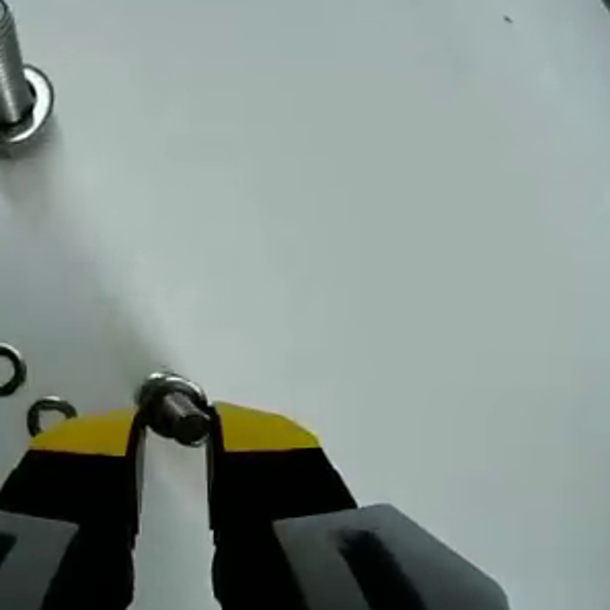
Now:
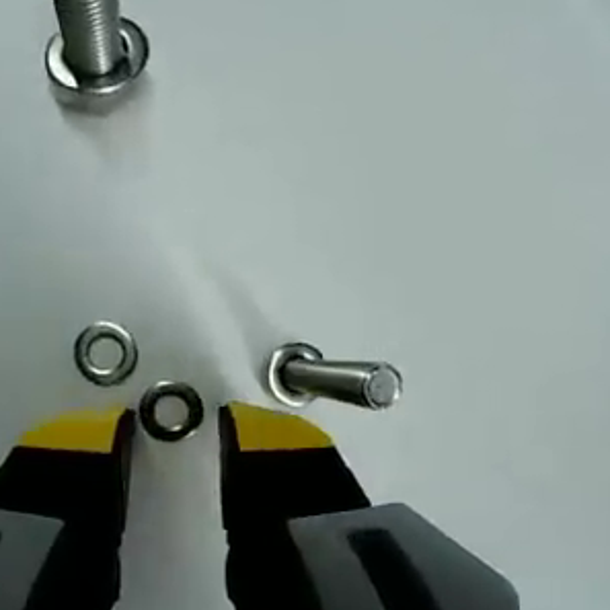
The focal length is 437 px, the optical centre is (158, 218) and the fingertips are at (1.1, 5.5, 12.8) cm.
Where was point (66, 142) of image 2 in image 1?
out of view
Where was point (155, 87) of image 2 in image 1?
[63, 135]
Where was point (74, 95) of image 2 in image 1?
out of view
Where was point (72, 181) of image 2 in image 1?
out of view
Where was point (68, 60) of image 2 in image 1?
out of view
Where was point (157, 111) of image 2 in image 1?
[63, 158]
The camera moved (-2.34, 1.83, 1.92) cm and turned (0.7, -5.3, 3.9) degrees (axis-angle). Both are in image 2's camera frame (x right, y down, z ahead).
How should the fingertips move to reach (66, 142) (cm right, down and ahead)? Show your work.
In image 1: out of view, so can't triangulate
Depth ≈ 14.9 cm
Right of the camera = (x - centre x) · depth / focal length = (66 - 158) · 14.9 / 437 = -3.1 cm
Down from the camera = (y - centre y) · depth / focal length = (142 - 218) · 14.9 / 437 = -2.6 cm
From the fingertips = (right, down, depth) - fingertips = (-3.1, -2.6, 14.9) - (1.1, 5.5, 12.8) = (-4.2, -8.1, 2.1) cm
Between the fingers? no
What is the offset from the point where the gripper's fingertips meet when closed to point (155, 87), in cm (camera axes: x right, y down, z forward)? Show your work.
In image 1: (63, 135)
Lens distortion: small
With the camera's turn undone = (63, 135) rotated by (-0.7, 5.3, -3.9) degrees = (100, 147)
Shift in y = 147 - 87 = 60 px
Pixels from centre = 147 - 218 = -71 px
Depth = (focal length · move down - pixels from centre · move ahead) / shift = (437 · 1.83 - (-71) · 1.92) / 60 = (799.71 - (-136.32)) / 60 = 936.03 / 60 = 15.6 cm
Right of the camera = (x - centre x) · depth / focal length = (155 - 158) · 15.6 / 437 = -0.1 cm
Down from the camera = (y - centre y) · depth / focal length = (87 - 218) · 15.6 / 437 = -4.7 cm
From the fingertips = (right, down, depth) - fingertips = (-0.1, -4.7, 15.6) - (1.1, 5.5, 12.8) = (-1.2, -10.2, 2.8) cm
Between the fingers? no
